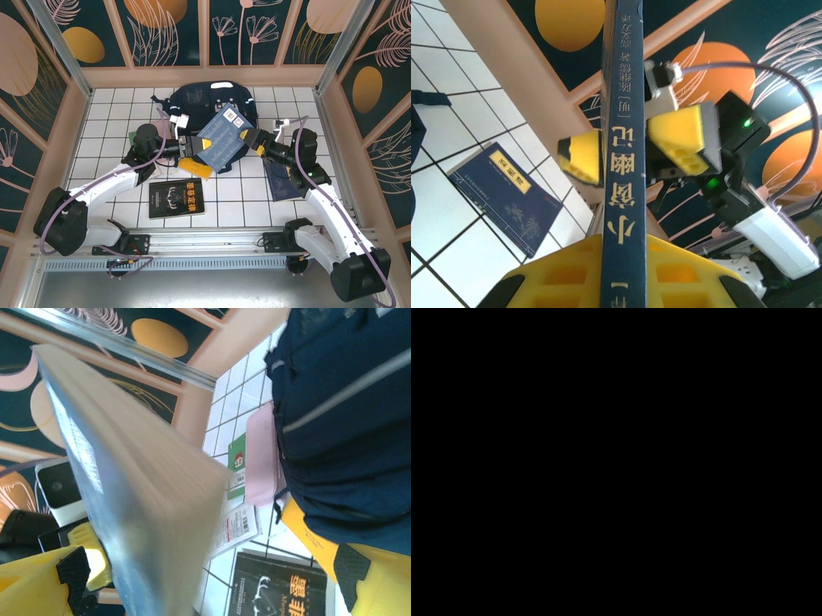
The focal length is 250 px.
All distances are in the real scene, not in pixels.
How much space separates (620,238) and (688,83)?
0.648 metres

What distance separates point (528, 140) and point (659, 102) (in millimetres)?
420

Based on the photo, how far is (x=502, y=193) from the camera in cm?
42.8

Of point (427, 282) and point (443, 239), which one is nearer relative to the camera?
point (427, 282)

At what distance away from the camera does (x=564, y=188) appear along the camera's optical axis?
2.068 feet

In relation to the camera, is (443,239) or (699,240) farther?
(699,240)

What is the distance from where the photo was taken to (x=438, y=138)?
38.5 cm

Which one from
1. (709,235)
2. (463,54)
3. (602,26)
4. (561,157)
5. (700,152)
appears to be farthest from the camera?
(709,235)

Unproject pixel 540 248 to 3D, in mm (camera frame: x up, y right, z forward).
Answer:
(-167, -133, 454)

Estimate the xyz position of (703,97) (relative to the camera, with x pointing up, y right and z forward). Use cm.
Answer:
(15.0, 22.7, 65.2)

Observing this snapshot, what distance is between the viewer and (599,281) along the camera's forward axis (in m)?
0.061

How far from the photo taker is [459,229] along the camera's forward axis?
34.1 cm

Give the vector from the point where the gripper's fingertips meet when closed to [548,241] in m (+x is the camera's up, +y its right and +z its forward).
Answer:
(-0.130, -0.128, 0.388)

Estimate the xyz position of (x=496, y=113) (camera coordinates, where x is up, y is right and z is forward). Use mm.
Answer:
(90, -257, 545)

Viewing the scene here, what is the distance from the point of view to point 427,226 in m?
0.308

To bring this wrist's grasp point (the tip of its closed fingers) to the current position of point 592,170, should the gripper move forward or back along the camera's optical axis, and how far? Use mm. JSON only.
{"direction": "forward", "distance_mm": 163}

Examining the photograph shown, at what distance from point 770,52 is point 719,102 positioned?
42.9 cm

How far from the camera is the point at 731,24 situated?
0.593 m

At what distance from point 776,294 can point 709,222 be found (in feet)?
1.121

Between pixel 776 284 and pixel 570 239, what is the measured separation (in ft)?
1.264

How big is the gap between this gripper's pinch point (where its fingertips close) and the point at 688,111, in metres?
0.115

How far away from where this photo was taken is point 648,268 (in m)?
0.066

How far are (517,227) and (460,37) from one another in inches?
18.03

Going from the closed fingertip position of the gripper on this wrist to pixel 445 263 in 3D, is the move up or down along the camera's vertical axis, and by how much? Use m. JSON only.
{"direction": "down", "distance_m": 0.097}

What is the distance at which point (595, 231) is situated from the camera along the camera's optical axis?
2.134 feet

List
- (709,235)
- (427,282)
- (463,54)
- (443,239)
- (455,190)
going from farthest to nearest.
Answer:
(709,235) → (463,54) → (455,190) → (443,239) → (427,282)

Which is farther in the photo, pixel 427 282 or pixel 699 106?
pixel 427 282
